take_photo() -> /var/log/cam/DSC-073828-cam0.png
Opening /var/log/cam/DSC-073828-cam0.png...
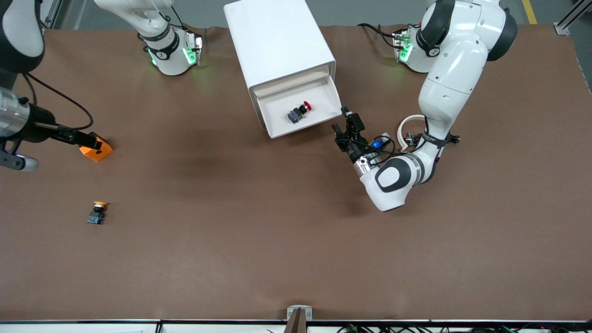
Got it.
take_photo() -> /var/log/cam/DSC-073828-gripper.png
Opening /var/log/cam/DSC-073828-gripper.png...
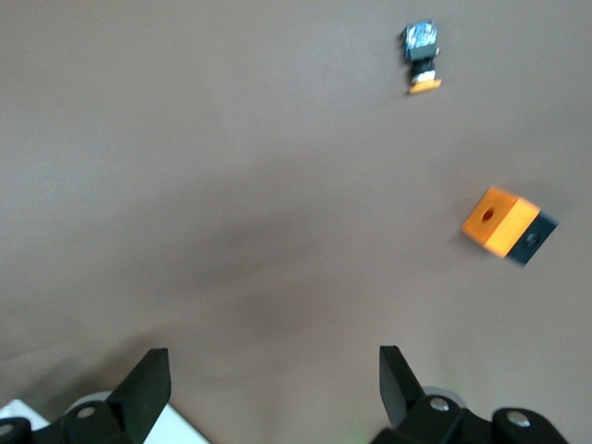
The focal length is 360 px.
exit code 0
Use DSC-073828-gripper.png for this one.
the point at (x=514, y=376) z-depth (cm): 61.2
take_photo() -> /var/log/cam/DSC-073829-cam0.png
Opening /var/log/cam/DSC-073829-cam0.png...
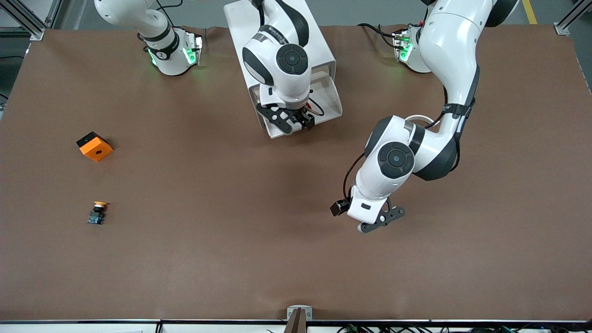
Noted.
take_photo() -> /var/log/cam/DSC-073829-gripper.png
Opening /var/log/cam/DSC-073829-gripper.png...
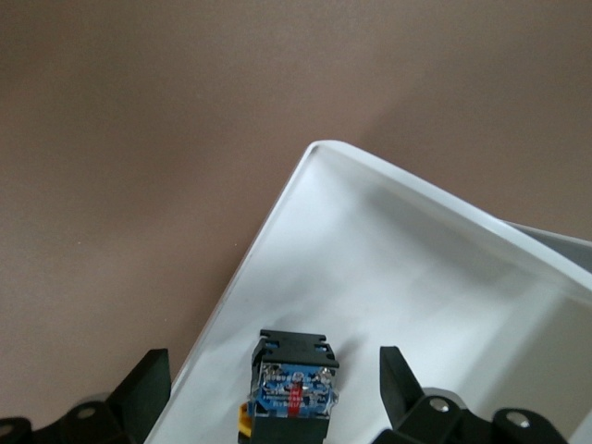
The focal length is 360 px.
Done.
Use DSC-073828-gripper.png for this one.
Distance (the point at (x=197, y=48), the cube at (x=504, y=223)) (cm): 45.5
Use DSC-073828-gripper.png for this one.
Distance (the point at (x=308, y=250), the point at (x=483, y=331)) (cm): 32.2
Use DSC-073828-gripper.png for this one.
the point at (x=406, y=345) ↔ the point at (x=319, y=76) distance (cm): 44.4
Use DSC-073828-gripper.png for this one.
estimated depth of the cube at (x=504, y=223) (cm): 45.3
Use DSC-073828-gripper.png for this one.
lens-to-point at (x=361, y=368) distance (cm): 61.2
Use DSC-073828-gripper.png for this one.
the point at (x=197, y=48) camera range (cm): 46.3
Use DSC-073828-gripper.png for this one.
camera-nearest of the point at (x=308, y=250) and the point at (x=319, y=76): point at (x=319, y=76)
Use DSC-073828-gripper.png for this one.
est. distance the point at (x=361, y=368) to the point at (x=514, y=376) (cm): 26.4
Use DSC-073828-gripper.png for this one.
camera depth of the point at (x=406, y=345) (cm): 59.7
